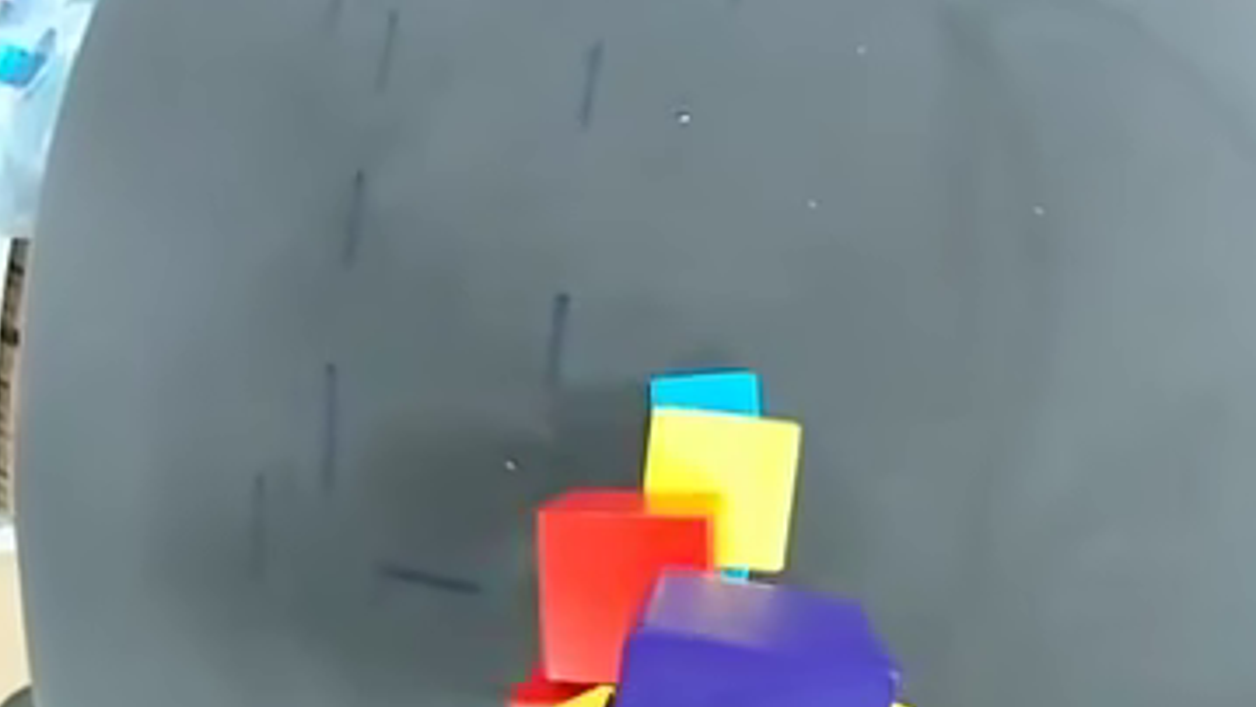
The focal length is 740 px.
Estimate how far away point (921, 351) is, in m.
0.235
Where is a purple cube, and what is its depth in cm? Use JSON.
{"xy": [757, 684], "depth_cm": 8.1}
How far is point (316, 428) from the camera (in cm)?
23.9
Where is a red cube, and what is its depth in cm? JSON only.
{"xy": [603, 540], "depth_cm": 11.9}
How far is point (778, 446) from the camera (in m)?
0.148
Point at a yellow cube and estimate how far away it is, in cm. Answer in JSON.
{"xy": [736, 456], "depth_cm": 14.8}
